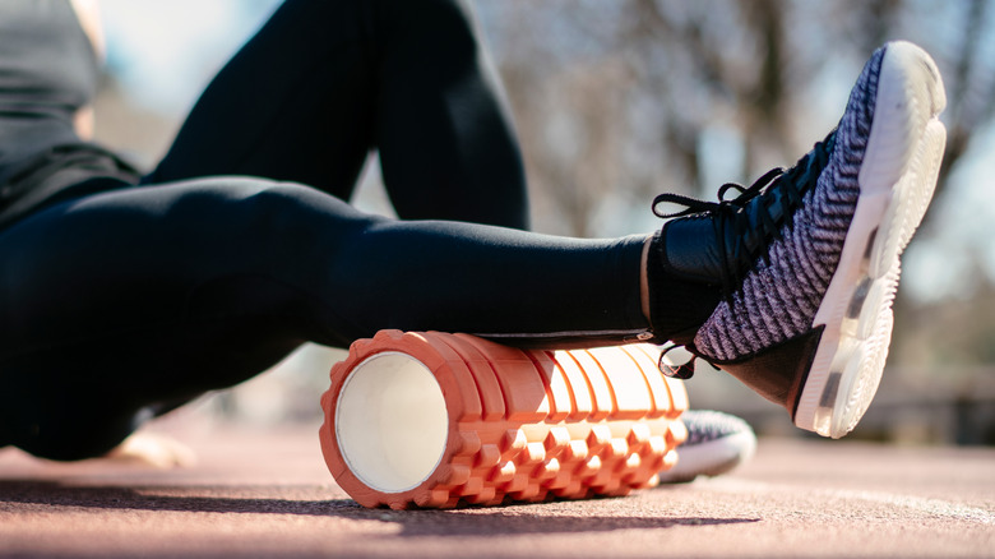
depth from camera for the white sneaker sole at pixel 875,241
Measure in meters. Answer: 0.989
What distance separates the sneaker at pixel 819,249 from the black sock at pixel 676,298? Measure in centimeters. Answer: 10.5
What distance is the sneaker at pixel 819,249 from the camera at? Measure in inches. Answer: 39.5
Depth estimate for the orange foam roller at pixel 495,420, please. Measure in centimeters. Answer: 108.5
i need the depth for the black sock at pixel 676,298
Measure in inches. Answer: 40.5
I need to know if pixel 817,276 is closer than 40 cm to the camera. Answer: no
